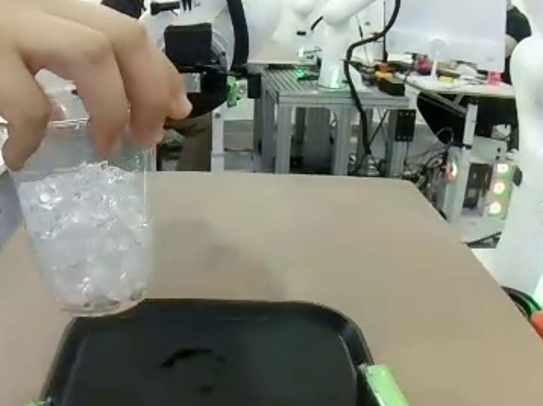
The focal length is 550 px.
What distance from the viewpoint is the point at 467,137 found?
2.650 meters

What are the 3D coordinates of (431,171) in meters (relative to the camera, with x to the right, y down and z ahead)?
(0.877, -0.178, 2.913)

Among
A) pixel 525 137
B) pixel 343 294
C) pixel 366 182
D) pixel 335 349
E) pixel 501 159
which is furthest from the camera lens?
pixel 501 159

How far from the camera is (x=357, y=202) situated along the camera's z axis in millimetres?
809

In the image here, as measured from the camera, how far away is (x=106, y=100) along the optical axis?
233 millimetres

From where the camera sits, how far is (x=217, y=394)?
0.409m

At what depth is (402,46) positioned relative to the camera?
103.29 inches

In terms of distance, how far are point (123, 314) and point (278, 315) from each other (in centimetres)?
14.7

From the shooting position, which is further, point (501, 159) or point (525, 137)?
point (501, 159)

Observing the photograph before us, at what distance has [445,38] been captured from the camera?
245.3 cm

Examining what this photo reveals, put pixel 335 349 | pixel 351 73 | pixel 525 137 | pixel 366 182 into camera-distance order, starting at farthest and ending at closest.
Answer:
pixel 351 73
pixel 366 182
pixel 525 137
pixel 335 349

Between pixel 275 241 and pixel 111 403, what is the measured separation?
32.7 centimetres

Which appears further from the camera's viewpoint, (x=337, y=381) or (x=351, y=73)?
(x=351, y=73)

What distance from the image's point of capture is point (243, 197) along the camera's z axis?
31.40 inches

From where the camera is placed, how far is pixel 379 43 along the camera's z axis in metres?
2.767

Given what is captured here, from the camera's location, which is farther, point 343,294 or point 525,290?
point 525,290

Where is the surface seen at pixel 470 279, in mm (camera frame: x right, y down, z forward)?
(238, 86, 616)

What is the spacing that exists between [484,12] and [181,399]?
2365 mm

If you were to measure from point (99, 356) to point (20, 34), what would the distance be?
12.13 inches

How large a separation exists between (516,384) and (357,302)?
18.3 cm

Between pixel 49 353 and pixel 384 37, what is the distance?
8.741ft

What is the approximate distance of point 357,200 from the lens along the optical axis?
32.19 inches

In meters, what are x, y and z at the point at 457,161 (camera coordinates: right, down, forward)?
(0.953, -0.222, 2.699)
